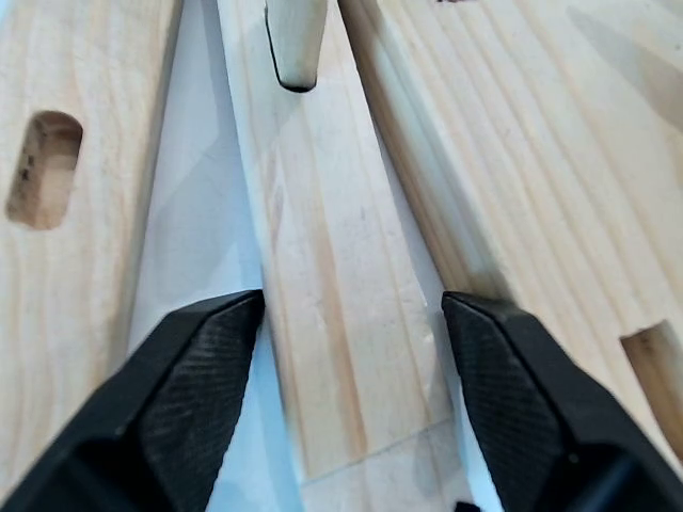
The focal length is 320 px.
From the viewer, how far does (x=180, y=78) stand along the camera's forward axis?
121 millimetres

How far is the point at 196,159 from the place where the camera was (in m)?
0.113

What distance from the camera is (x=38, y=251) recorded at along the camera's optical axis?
0.084 metres

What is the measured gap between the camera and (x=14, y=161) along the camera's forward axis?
9.0 centimetres

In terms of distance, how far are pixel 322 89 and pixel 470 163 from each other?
53 millimetres

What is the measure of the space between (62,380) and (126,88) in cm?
9.2

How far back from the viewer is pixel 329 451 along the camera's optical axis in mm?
77

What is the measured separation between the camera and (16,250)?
8.3 cm

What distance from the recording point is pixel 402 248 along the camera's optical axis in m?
0.094

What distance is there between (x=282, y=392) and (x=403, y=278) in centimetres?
4.4

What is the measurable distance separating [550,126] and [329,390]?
4.53 inches

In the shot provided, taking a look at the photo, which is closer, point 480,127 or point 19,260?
point 19,260

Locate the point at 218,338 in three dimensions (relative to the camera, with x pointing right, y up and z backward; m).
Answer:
(-0.029, -0.013, -0.072)

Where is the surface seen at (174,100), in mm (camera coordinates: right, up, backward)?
(-63, 65, -118)

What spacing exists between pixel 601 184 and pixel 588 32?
8.0 centimetres

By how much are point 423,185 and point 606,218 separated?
5.9 cm

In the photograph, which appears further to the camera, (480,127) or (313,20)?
(480,127)

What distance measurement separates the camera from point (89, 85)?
0.103m

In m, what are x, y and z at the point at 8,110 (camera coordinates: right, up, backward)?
(-0.101, 0.050, -0.094)

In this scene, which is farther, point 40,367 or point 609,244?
point 609,244

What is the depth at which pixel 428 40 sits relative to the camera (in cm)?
11.6
